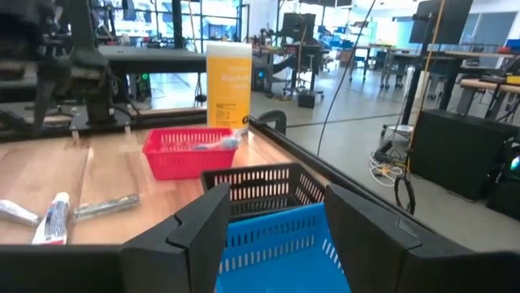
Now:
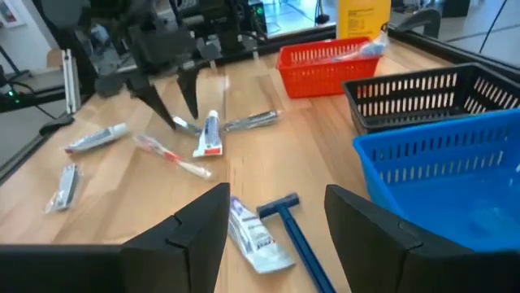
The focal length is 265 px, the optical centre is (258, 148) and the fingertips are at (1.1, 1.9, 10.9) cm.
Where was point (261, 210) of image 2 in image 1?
out of view
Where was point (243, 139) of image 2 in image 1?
[95, 227]
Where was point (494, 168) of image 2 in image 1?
[309, 248]
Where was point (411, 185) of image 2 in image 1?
[249, 270]
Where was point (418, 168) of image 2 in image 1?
[257, 253]
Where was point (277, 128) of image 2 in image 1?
[137, 213]
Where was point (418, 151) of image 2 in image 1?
[255, 239]
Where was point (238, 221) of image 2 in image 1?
out of view
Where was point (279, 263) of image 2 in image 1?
out of view
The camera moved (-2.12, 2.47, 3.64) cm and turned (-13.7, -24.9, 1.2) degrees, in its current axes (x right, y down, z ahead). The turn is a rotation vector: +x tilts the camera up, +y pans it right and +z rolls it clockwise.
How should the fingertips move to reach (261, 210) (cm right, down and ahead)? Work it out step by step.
In image 1: out of view, so can't triangulate
Depth ≈ 24.1 cm
Right of the camera = (x - centre x) * depth / focal length = (261 - 258) * 24.1 / 265 = 0.3 cm
Down from the camera = (y - centre y) * depth / focal length = (210 - 148) * 24.1 / 265 = 5.6 cm
From the fingertips = (right, down, depth) - fingertips = (0.3, 5.6, 24.1) - (1.1, 1.9, 10.9) = (-0.8, 3.7, 13.2) cm
Between the fingers? no
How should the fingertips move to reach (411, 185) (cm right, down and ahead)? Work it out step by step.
In image 1: (249, 270)
Lens distortion: small
With the camera's turn undone = (249, 270) rotated by (13.7, 24.9, -1.2) degrees = (369, 204)
Shift in x = 369 - 411 = -42 px
Pixels from centre = 369 - 258 = 111 px
Depth = (focal length * move right - pixels from centre * move ahead) / shift = (265 * (-2.12) - 111 * 3.64) / (-42) = (-561.8 - 404.04) / (-42) = -965.84 / (-42) = 23.0 cm
Right of the camera ≈ 13.5 cm
Down from the camera ≈ 3.2 cm
From the fingertips = (right, down, depth) - fingertips = (13.5, 3.2, 23.0) - (1.1, 1.9, 10.9) = (12.4, 1.3, 12.1) cm
Between the fingers? no
